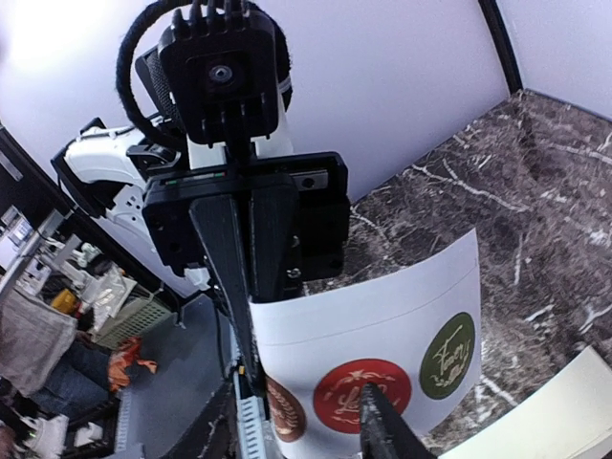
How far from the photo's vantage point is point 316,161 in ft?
0.524

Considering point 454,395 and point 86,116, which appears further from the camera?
point 86,116

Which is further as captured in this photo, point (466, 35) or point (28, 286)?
point (28, 286)

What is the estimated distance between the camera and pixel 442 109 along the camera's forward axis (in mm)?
650

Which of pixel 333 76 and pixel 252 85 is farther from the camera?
pixel 333 76

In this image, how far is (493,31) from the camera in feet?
1.849

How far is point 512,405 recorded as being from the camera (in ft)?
0.869

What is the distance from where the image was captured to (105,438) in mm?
568

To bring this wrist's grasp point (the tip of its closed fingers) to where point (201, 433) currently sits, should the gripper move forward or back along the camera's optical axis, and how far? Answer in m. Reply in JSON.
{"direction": "back", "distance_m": 0.029}

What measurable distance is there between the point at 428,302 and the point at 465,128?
2.217 feet

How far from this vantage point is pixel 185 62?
8.7 centimetres

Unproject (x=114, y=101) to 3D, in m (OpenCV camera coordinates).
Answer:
(-0.344, -0.241, 0.520)

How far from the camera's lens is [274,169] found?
156mm

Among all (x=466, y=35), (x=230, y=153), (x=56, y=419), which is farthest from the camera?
(x=56, y=419)

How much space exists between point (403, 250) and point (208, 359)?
0.416 meters

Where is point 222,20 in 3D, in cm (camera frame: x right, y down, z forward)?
(-2.2, -6.1, 8.1)

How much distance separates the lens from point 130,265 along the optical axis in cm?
69.4

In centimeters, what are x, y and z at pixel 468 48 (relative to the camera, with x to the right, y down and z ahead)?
(38.2, -40.6, 58.7)

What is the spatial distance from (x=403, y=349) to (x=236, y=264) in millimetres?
66

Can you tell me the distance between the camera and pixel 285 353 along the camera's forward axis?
0.091 m

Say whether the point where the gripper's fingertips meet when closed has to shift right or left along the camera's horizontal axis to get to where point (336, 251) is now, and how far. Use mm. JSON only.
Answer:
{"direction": "right", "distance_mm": 21}

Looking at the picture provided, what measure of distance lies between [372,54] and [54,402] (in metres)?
1.179

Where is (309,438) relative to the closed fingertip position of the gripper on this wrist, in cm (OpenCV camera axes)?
(0.4, 1.8, 0.2)

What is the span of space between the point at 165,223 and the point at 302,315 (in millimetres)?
89

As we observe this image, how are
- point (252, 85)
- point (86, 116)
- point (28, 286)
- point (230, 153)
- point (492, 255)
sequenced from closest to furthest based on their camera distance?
1. point (252, 85)
2. point (230, 153)
3. point (492, 255)
4. point (86, 116)
5. point (28, 286)

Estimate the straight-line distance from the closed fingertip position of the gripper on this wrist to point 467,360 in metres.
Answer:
0.066

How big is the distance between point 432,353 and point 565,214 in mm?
441
